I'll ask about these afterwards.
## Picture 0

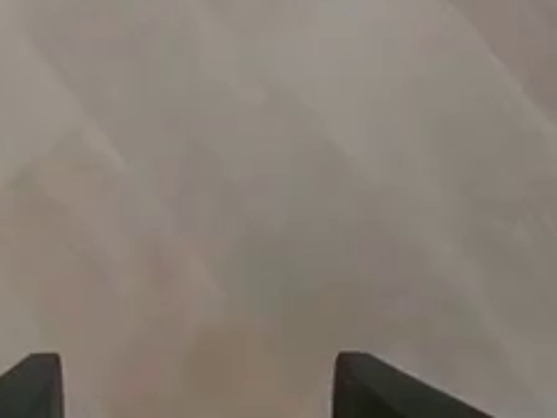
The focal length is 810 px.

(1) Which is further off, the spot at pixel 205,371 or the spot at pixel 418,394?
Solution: the spot at pixel 205,371
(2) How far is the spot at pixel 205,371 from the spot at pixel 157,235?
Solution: 4.1 cm
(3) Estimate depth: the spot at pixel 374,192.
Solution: 22.9 cm
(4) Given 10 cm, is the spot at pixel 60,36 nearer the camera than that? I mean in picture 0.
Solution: no
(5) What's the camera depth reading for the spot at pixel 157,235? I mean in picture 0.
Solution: 22.9 cm
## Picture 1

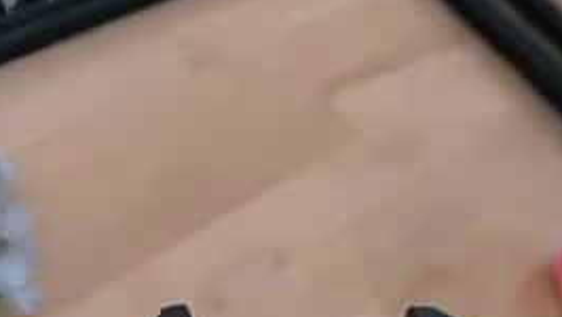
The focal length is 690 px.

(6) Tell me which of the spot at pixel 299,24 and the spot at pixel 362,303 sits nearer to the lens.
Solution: the spot at pixel 362,303
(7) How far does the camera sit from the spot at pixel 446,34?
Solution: 55.4 cm
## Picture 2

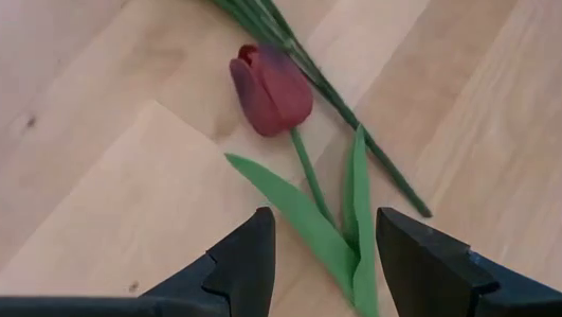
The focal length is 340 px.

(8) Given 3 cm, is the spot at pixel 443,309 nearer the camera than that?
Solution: no
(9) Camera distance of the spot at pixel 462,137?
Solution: 20.2 cm
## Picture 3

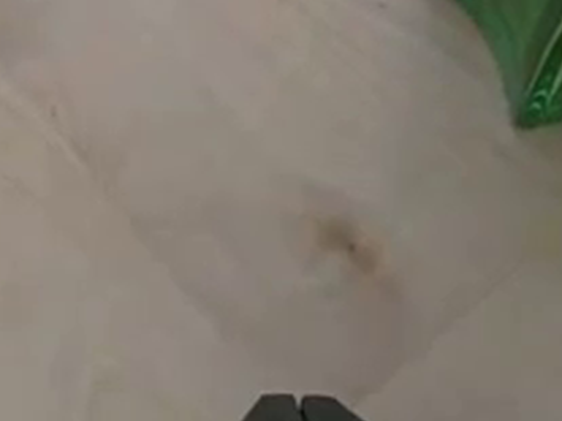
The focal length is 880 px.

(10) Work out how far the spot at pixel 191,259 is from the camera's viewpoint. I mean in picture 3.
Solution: 15.6 cm
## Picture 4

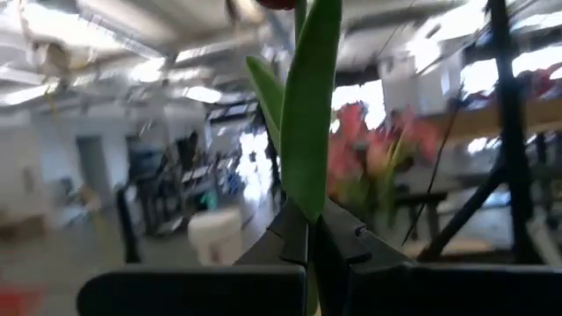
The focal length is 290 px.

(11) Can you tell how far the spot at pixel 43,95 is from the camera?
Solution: 370.0 cm
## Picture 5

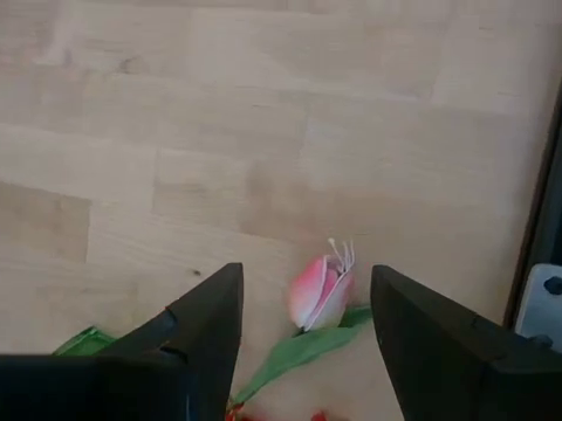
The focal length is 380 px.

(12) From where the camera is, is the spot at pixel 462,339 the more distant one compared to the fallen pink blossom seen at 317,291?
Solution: no
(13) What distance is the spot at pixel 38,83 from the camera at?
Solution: 28.5 cm
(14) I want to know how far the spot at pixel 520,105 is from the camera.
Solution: 21.3 cm
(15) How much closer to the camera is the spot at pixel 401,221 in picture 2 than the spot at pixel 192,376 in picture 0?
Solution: 13.5 cm
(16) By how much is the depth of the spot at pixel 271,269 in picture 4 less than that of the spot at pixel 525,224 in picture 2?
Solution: 15.8 cm
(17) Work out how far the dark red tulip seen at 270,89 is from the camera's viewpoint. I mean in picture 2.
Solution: 16.1 cm
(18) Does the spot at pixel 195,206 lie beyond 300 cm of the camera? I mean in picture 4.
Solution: yes
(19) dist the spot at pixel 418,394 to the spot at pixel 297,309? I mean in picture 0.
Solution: 12.9 cm
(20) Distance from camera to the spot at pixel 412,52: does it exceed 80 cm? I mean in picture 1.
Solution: no
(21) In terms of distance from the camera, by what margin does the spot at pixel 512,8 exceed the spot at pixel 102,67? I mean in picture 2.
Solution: 2.9 cm
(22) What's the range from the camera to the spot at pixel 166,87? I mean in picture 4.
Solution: 438.8 cm
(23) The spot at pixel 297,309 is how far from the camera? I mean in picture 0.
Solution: 22.7 cm
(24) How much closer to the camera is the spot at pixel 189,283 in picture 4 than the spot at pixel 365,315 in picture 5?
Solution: 20.0 cm
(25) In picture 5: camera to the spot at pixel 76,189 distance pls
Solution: 28.5 cm
